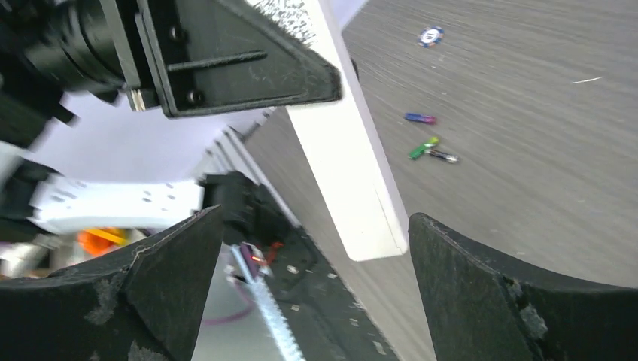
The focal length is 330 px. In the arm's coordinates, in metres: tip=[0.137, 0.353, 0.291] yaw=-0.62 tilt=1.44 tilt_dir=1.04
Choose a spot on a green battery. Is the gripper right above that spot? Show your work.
Green battery: pixel (432, 142)
Going straight down, the gripper lands at: (349, 239)
Gap right in the image ≈ 0.010 m
Gap up in the image ≈ 0.205 m
Image right, in the arm's axes = (cos(yaw), sin(yaw)) = (cos(-0.62), sin(-0.62)) = (0.814, -0.581)
Image up, in the arm's axes = (-sin(yaw), cos(yaw)) = (0.581, 0.814)
Move = gap right * image right + gap up * image up = 0.010 * (0.814, -0.581) + 0.205 * (0.581, 0.814) = (0.127, 0.161) m
Goal = tip + move = (0.137, 0.353) + (0.127, 0.161) = (0.264, 0.514) m
Length of the move = sqrt(0.127^2 + 0.161^2) = 0.205 m
Lined up (within 0.02 m)? 0.205 >= 0.02, so no
